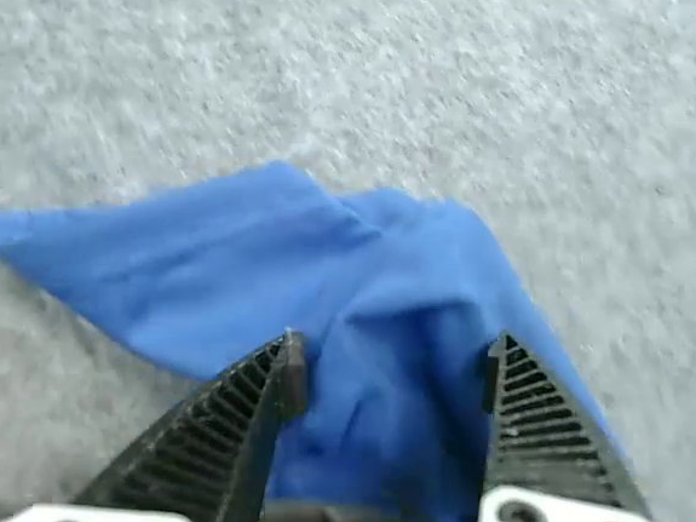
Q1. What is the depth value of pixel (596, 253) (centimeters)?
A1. 19.2 cm

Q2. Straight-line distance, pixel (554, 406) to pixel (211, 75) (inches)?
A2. 4.8 in

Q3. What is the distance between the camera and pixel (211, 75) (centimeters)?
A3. 15.6 cm

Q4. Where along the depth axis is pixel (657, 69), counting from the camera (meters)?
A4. 0.204 m

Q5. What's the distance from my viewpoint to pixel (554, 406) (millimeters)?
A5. 102 mm

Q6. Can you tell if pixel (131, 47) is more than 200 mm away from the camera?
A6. Nope

